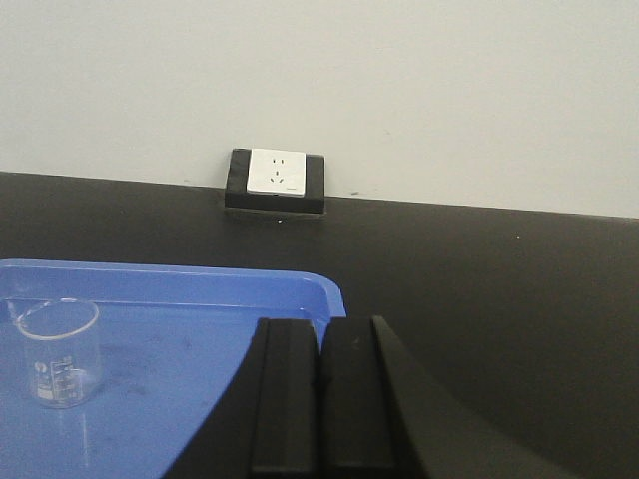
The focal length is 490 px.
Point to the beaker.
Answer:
(61,353)

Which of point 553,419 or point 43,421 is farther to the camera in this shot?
point 553,419

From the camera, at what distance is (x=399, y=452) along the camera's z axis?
73 mm

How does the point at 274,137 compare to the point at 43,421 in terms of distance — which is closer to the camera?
the point at 43,421

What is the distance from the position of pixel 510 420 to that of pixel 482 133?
525mm

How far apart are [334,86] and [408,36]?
129mm

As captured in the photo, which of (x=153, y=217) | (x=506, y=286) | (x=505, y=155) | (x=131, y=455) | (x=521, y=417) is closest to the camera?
(x=131, y=455)

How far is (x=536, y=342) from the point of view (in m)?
0.47

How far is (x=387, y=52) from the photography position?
29.18 inches

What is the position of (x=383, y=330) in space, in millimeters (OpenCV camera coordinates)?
(14, 23, 107)

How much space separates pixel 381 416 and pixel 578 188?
0.87 m

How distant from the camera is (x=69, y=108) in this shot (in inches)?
29.48

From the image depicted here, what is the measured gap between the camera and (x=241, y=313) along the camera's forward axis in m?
0.46

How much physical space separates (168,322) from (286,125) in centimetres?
41.9

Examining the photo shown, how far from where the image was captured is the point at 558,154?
81.2 centimetres

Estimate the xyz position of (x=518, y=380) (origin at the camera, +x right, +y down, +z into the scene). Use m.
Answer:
(0.167, 0.132, 0.417)

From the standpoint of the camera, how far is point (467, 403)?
1.265 ft

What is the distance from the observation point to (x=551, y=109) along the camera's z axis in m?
0.78
